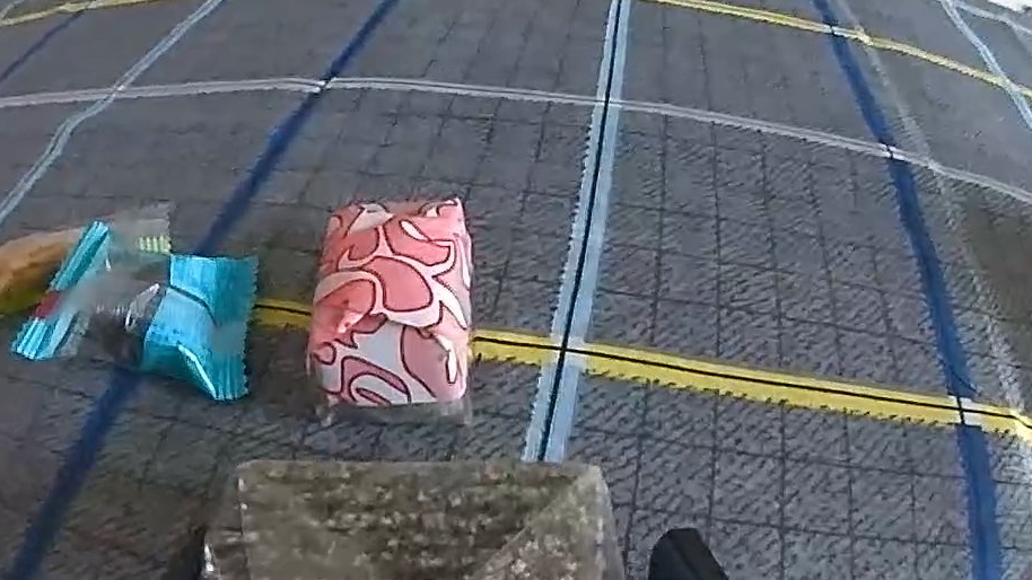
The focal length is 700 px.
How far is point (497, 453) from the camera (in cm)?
14.3
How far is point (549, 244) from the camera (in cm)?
18.1
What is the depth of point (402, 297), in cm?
13.9
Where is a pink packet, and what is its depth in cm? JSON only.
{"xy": [391, 297], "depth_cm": 13.9}
